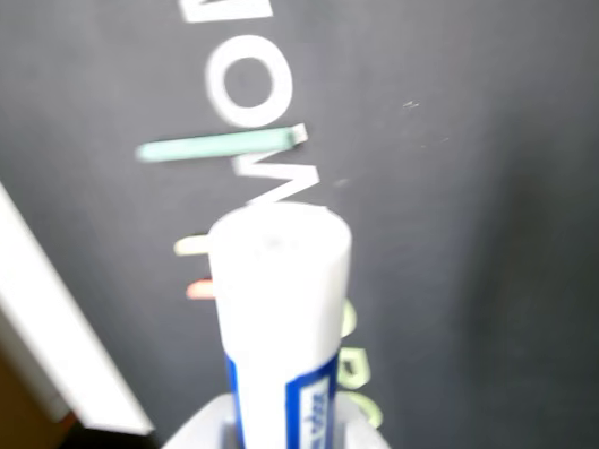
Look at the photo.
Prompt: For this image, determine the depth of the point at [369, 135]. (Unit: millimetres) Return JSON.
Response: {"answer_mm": 172}

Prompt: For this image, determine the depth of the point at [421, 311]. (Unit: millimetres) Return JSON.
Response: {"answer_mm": 207}

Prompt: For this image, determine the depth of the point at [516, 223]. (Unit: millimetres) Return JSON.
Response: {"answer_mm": 170}

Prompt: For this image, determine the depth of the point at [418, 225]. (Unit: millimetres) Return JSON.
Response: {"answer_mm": 185}

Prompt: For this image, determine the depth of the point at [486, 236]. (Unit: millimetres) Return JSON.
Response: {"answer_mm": 177}

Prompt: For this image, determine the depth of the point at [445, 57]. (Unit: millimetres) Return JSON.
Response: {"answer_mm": 150}

